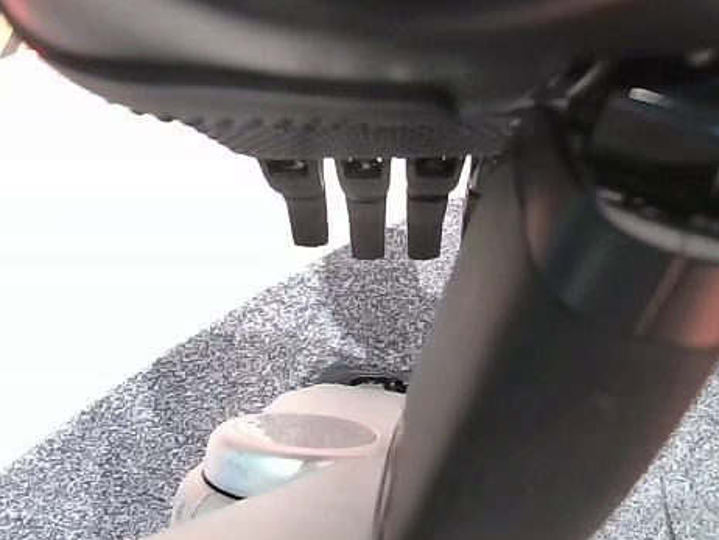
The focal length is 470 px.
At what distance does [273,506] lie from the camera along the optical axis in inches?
3.91

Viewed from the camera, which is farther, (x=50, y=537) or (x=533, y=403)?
(x=50, y=537)

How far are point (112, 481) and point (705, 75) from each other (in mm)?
569

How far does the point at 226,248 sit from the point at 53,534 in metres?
0.327

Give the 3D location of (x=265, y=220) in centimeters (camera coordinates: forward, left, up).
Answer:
(53.9, 10.5, 5.6)

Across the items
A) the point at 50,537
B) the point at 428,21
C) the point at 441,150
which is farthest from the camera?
the point at 50,537

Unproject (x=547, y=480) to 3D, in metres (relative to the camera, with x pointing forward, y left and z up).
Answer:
(0.069, -0.028, -0.031)

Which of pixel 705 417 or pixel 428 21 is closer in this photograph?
pixel 428 21

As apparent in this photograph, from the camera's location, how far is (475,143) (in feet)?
0.230

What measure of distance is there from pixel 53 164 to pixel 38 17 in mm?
591

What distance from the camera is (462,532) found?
0.262 feet

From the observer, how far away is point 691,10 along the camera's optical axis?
1.72 inches

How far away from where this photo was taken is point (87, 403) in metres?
0.498

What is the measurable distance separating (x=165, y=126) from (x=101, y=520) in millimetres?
421

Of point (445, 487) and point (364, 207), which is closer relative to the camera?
point (445, 487)

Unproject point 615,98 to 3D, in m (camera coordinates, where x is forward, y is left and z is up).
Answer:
(0.047, -0.026, 0.017)

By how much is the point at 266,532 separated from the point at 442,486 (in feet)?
0.117

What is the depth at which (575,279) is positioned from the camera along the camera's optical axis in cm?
5.3

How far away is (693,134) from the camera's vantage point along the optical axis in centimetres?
4.6

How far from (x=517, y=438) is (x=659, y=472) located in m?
0.539

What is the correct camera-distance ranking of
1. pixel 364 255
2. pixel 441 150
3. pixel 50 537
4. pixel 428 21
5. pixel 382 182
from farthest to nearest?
pixel 50 537 > pixel 364 255 > pixel 382 182 > pixel 441 150 > pixel 428 21

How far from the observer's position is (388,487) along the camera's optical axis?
9.9cm

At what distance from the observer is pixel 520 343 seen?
0.196ft
